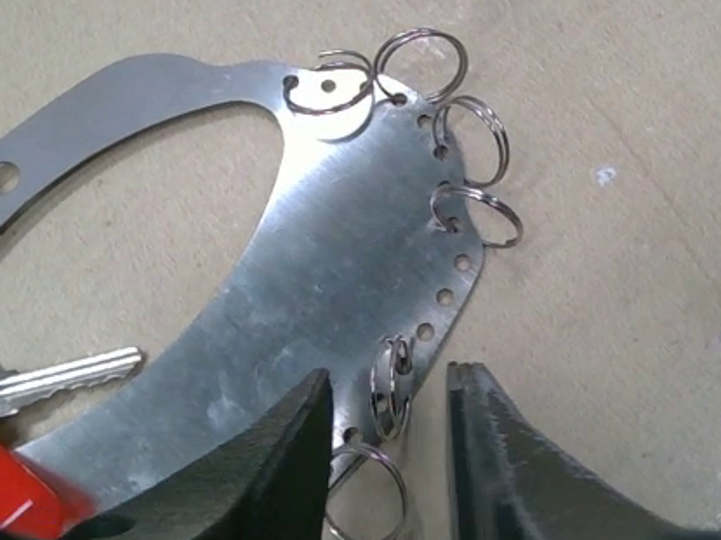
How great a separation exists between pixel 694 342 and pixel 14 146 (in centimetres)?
17.3

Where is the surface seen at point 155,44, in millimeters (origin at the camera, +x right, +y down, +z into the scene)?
(-54, -60, 204)

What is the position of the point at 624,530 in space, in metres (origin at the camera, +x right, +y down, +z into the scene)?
(0.027, 0.027, 0.075)

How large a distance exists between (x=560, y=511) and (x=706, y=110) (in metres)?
0.142

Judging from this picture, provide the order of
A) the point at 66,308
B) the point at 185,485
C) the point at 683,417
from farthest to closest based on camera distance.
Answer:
the point at 66,308, the point at 683,417, the point at 185,485

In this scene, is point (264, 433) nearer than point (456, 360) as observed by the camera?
Yes

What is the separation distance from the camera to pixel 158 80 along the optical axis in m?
0.198

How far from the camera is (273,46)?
7.92 inches

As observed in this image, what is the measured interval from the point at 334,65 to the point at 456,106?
34 millimetres

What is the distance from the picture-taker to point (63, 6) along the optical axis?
21.0 cm

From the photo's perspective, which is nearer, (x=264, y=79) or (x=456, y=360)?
(x=456, y=360)

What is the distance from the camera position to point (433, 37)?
19.8cm

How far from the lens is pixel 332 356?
175 millimetres

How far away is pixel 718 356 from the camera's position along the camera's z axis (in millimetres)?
169

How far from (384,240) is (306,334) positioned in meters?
0.029

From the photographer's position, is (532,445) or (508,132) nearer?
(532,445)

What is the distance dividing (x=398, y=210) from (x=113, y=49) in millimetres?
89

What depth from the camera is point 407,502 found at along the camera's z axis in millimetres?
166

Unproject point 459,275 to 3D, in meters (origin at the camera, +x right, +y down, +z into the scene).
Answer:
(0.024, 0.001, 0.179)

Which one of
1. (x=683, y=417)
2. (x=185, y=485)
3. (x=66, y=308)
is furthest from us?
(x=66, y=308)

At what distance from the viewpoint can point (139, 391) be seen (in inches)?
6.99

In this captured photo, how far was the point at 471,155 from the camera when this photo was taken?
0.615 ft

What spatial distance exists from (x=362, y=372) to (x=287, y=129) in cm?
6.5
